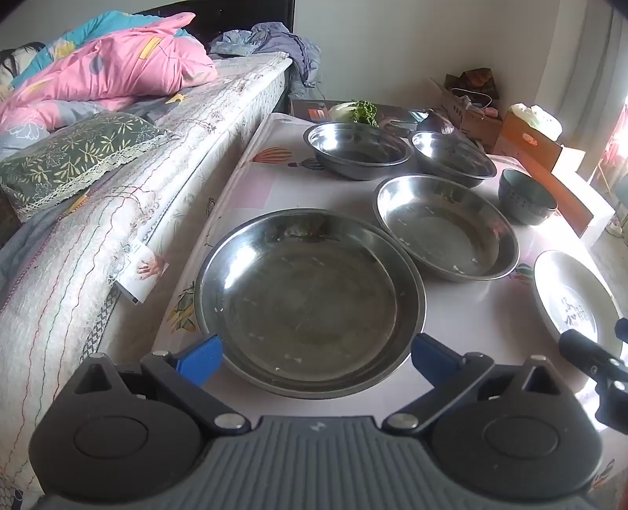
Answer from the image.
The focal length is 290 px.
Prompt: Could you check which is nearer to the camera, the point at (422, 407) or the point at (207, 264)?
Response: the point at (422, 407)

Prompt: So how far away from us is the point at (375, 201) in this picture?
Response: about 33.0 centimetres

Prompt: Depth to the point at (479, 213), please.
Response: about 36.2 centimetres

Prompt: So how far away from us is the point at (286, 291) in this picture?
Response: about 27.1 centimetres

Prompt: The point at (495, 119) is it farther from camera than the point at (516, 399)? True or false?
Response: true

